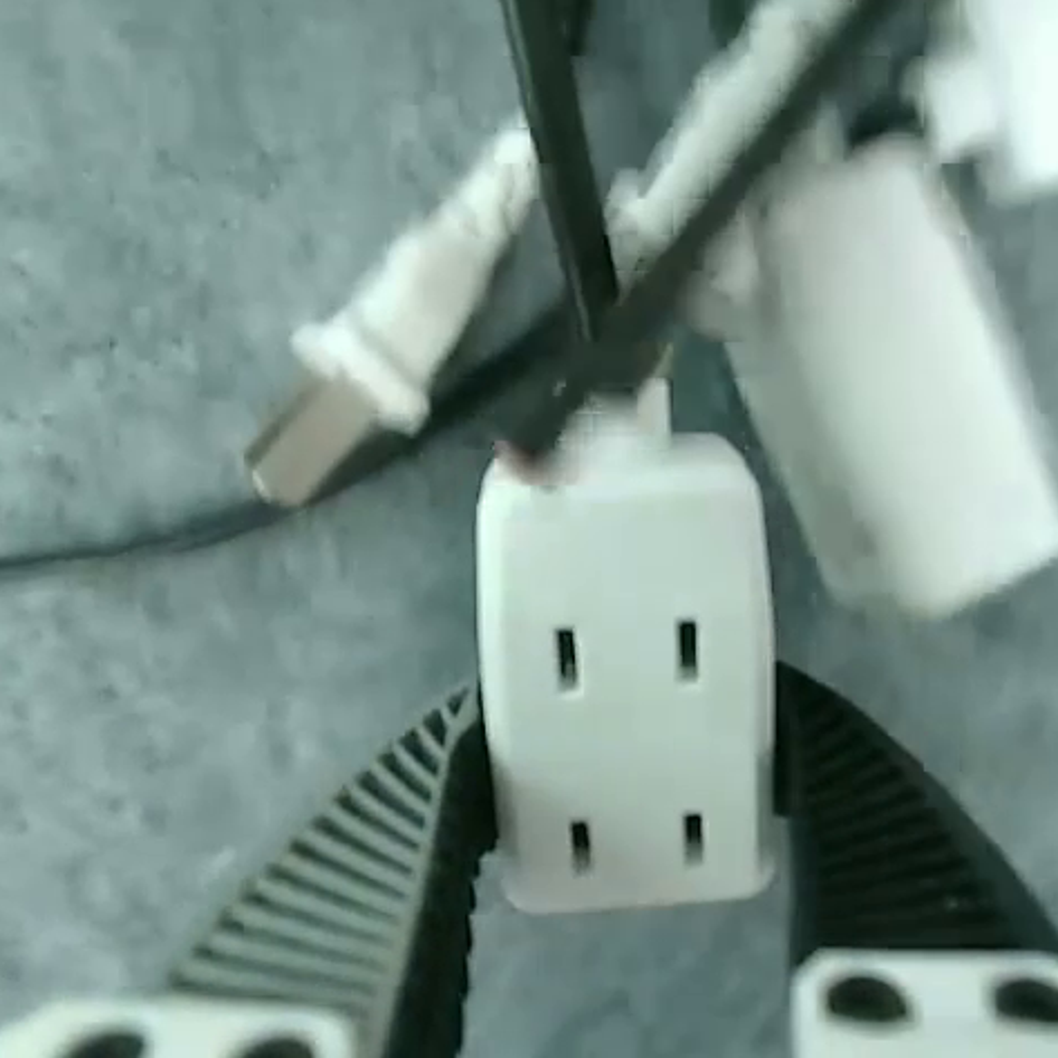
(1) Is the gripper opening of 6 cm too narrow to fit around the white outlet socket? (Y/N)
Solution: N
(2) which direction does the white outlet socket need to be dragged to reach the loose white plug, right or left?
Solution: left
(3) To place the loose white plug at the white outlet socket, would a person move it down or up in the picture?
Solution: down
